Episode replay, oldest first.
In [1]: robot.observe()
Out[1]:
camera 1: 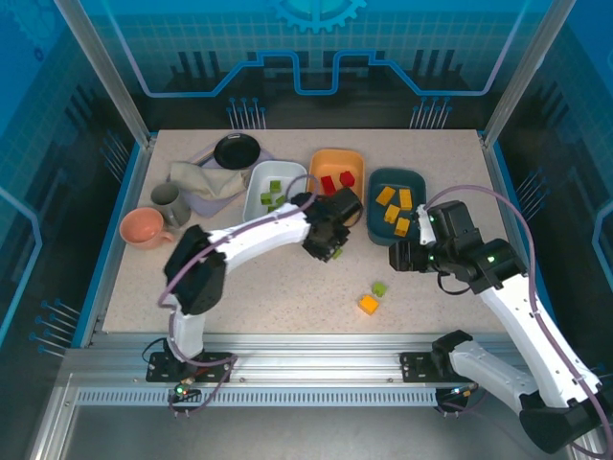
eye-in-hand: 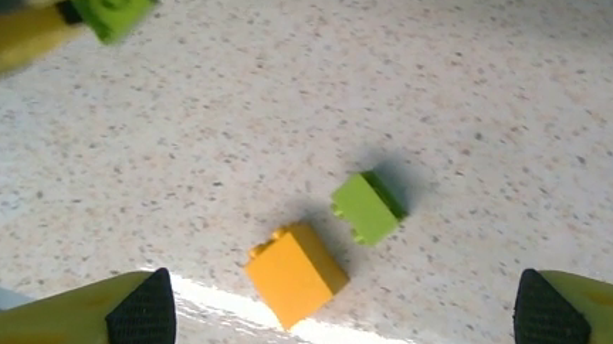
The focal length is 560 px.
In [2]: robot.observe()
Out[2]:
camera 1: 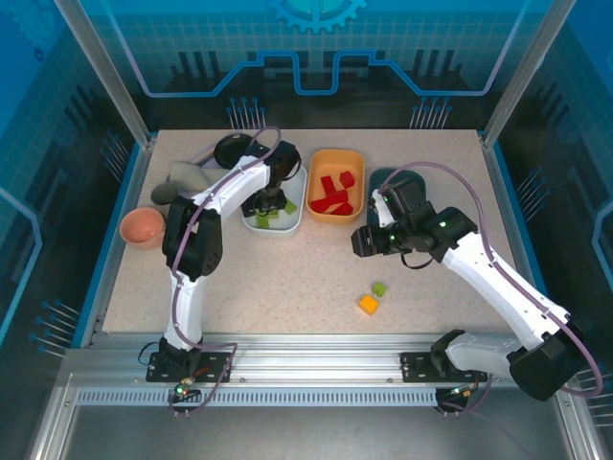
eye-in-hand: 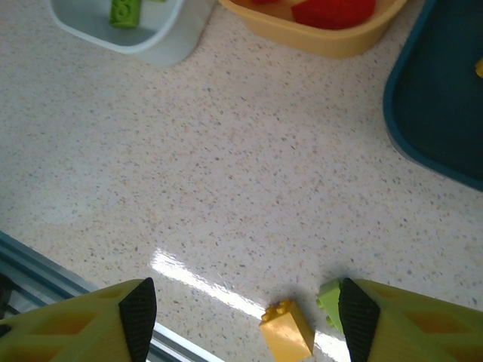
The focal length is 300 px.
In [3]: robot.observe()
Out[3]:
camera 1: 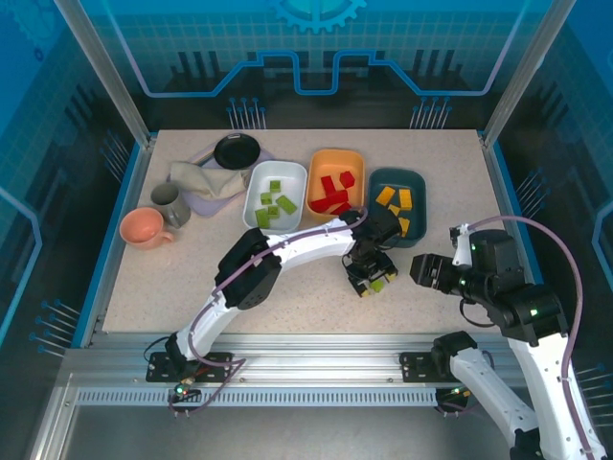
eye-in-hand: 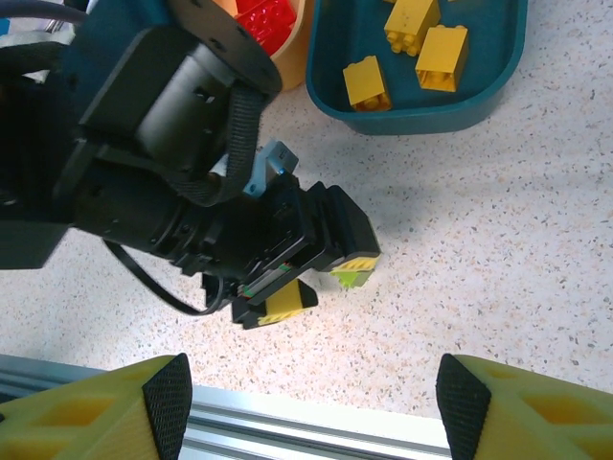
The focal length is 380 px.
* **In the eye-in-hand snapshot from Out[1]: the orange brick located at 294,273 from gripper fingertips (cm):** 18.7
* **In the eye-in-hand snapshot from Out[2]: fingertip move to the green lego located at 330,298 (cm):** right: 6.9, down: 11.6, forward: 10.5
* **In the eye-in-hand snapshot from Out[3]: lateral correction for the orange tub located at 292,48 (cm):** left: 1.7
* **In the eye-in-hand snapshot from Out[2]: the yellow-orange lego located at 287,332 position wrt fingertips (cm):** right: 3.5, down: 14.8, forward: 9.8
